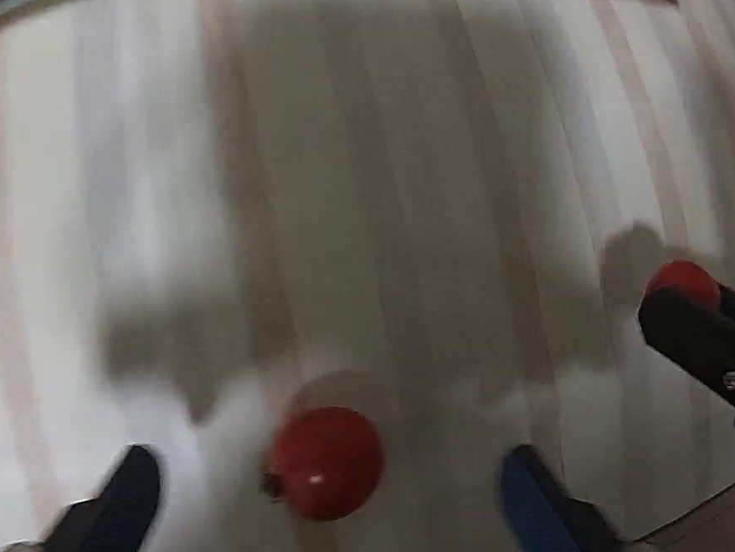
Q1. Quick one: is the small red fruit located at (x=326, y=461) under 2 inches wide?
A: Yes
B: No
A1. A

